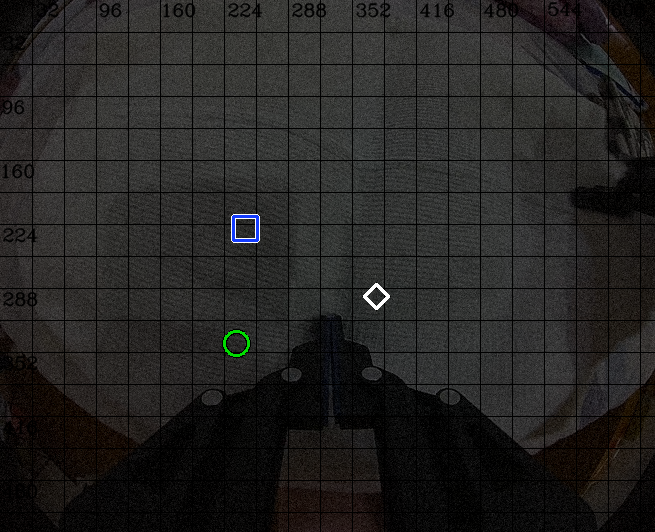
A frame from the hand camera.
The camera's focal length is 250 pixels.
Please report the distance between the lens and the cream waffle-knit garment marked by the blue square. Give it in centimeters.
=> The cream waffle-knit garment marked by the blue square lies at roughly 10.4cm from the camera.
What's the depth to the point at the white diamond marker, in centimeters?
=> The point at the white diamond marker has a depth from the camera of 12.0cm.
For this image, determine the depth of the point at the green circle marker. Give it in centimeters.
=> From the lens, the point at the green circle marker is about 10.1cm away.
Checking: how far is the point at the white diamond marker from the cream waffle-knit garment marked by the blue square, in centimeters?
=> The actual distance between the point at the white diamond marker and the cream waffle-knit garment marked by the blue square is close to 6.9cm.
